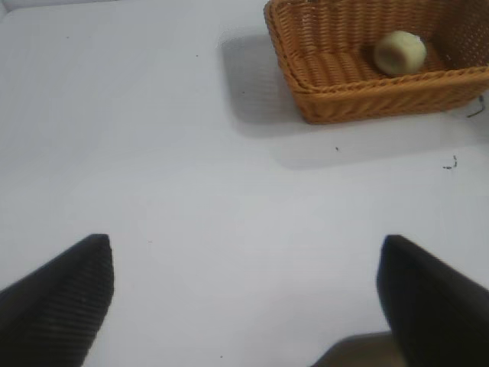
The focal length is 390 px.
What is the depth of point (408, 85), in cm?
37.9
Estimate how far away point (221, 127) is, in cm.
44.9
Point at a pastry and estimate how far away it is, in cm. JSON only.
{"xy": [399, 52], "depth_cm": 46.0}
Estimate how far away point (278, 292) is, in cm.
33.5
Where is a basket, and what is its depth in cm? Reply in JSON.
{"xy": [367, 95], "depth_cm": 38.0}
